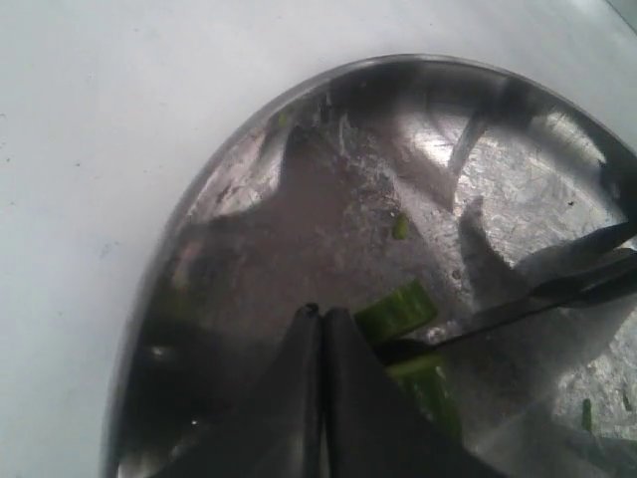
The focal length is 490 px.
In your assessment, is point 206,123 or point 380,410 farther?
point 206,123

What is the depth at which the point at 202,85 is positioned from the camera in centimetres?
20.3

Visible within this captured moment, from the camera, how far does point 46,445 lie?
0.14m

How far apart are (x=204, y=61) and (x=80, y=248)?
0.309 feet

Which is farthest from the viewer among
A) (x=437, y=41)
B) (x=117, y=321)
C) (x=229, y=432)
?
(x=437, y=41)

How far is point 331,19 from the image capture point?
24.9cm

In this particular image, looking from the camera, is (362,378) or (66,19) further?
(66,19)

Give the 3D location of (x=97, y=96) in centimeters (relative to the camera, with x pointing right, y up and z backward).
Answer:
(-8.1, 4.4, -18.3)

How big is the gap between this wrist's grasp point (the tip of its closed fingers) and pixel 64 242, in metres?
0.10

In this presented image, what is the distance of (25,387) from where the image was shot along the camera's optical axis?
0.14 metres

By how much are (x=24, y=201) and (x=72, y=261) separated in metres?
0.03

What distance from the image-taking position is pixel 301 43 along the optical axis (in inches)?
9.21

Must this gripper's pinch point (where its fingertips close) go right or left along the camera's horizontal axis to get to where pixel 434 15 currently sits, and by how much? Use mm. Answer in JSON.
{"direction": "right", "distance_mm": 66}

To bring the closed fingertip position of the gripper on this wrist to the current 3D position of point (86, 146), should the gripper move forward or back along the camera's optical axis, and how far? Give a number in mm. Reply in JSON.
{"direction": "forward", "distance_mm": 54}

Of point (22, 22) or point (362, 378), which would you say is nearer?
point (362, 378)

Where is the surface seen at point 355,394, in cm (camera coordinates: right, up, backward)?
(0.6, -2.9, -8.0)

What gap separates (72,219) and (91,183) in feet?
0.05

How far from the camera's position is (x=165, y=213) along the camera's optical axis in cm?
17.6

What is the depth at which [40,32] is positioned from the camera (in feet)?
0.60

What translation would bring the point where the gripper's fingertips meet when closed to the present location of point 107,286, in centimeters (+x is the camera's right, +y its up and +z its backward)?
(-6.9, 0.9, -4.0)

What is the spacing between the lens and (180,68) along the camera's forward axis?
0.662 ft

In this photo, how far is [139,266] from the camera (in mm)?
166

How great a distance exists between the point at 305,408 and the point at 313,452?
11 mm

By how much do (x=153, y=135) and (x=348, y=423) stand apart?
5.72 inches

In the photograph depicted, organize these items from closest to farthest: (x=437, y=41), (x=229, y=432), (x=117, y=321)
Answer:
(x=229, y=432)
(x=117, y=321)
(x=437, y=41)

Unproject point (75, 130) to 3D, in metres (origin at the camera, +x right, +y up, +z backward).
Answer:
(-0.085, 0.030, -0.175)

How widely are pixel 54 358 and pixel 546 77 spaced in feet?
0.97
